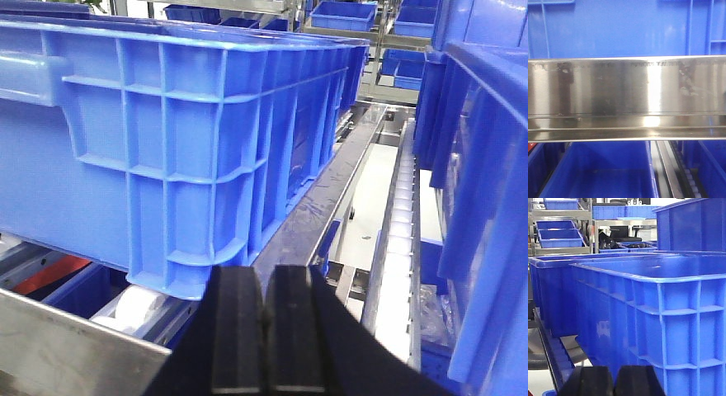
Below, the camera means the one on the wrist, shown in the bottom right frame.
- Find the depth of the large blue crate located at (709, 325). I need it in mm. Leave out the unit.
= 264
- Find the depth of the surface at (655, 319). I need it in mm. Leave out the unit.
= 256
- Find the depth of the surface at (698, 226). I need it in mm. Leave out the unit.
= 964
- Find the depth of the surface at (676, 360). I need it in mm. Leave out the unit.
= 261
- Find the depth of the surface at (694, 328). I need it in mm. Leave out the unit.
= 257
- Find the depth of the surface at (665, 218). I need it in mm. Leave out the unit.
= 1160
